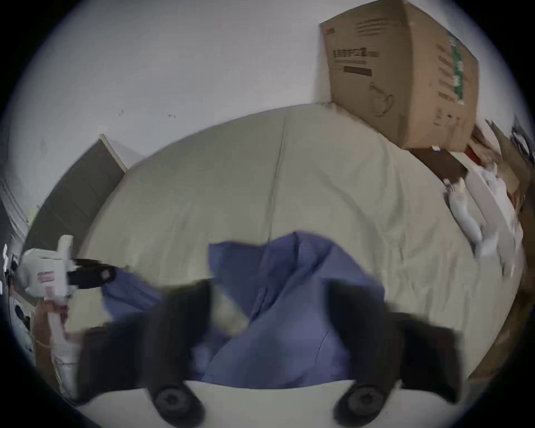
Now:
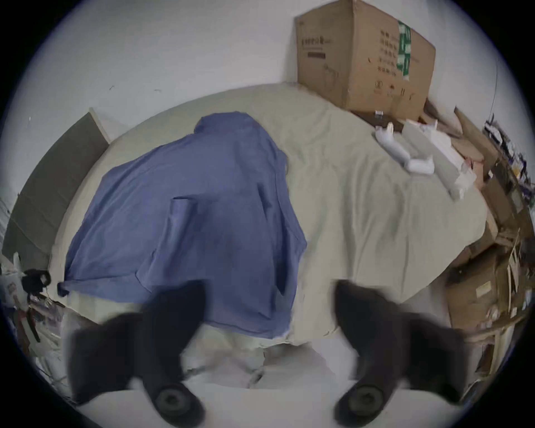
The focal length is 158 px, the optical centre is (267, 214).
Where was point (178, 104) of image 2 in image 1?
[196, 132]
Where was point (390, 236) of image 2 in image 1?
out of view
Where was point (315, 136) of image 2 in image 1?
[388, 218]
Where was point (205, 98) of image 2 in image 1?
[226, 125]
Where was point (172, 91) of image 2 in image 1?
[188, 116]
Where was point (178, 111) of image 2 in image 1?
[195, 144]
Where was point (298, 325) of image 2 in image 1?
out of view
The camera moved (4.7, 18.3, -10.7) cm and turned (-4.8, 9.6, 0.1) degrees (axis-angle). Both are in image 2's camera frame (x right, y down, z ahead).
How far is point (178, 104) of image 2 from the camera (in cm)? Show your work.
Same point in image 1: (196, 132)
Lens distortion: too large to triangulate
Depth ~ 78.4 cm
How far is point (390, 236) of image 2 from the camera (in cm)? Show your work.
Same point in image 1: out of view, so can't triangulate
Depth ~ 19.7 cm
